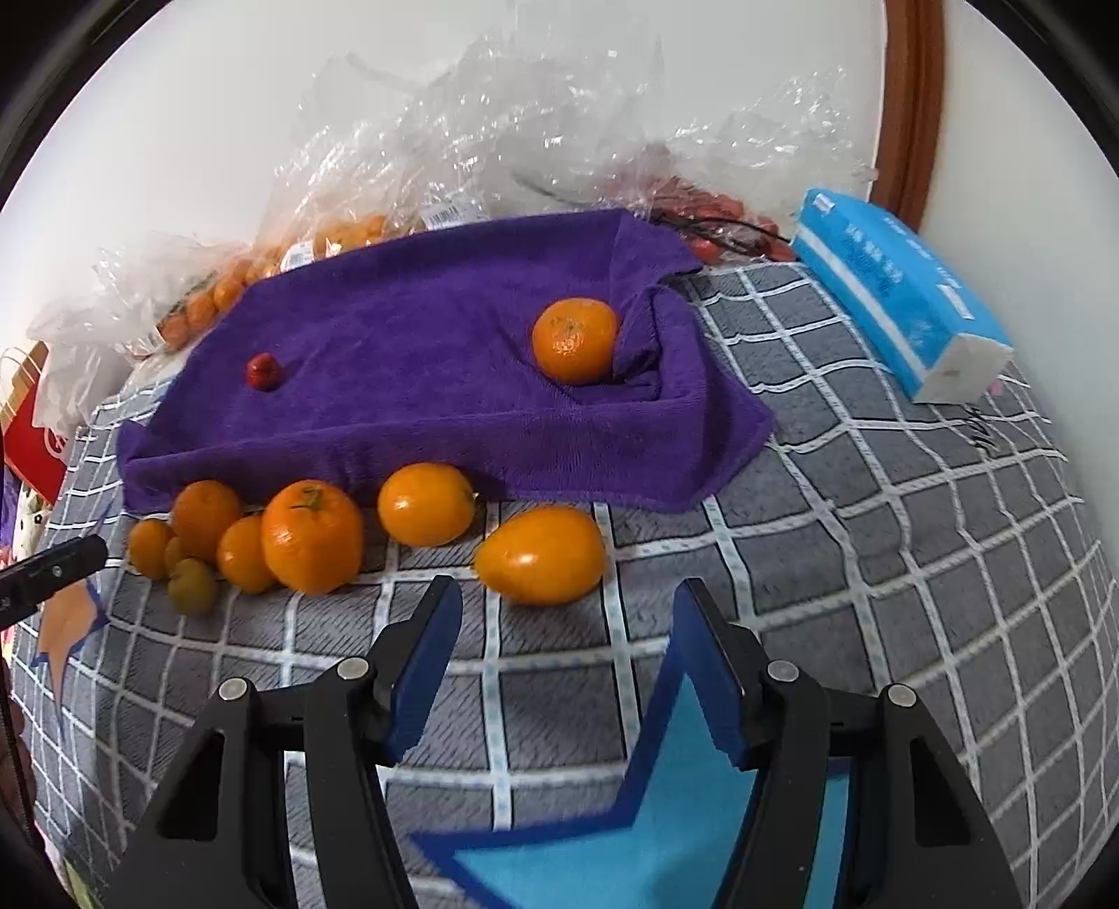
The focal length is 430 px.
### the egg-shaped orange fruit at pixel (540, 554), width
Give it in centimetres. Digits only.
4.3

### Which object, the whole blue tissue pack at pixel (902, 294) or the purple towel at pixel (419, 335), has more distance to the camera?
purple towel

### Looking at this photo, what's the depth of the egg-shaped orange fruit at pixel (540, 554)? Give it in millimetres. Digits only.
129

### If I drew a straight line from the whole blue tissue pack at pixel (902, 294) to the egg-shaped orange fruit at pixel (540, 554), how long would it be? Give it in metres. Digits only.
0.227

